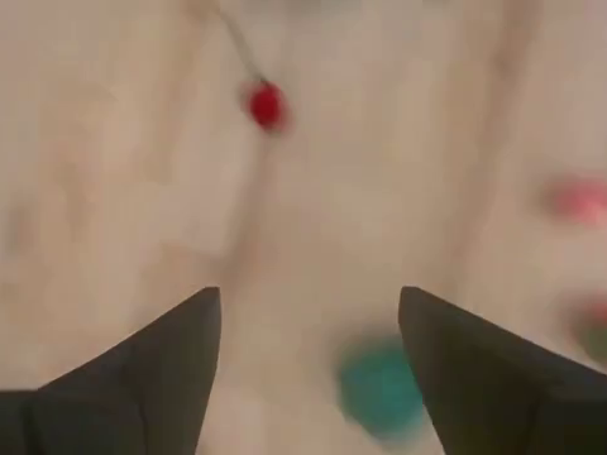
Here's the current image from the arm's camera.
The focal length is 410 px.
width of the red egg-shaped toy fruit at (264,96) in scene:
2.1 cm.
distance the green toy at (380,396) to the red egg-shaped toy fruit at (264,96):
17.7 cm.
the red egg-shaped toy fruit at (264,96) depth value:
24.0 cm.
